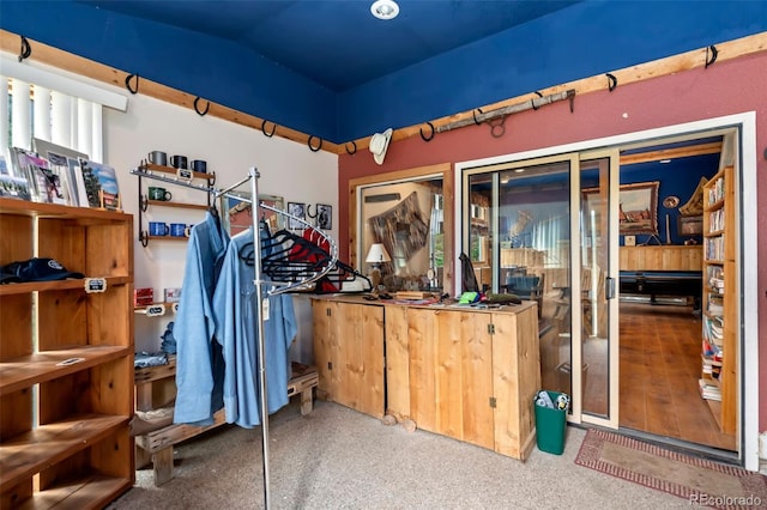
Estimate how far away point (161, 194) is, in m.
2.449
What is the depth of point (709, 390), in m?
2.947
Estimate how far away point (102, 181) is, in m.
1.898
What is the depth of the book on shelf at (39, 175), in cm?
166.8
